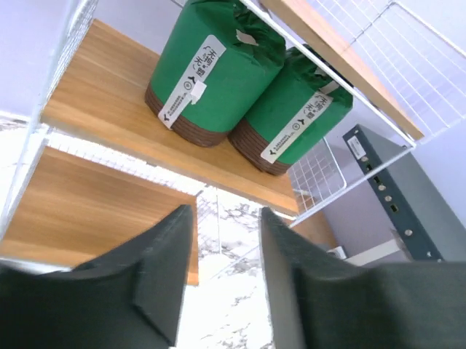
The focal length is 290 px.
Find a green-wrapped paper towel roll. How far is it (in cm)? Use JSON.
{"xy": [222, 56], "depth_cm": 24.3}
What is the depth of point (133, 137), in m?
0.264
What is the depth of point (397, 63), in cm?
59.1
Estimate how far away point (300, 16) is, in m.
0.179
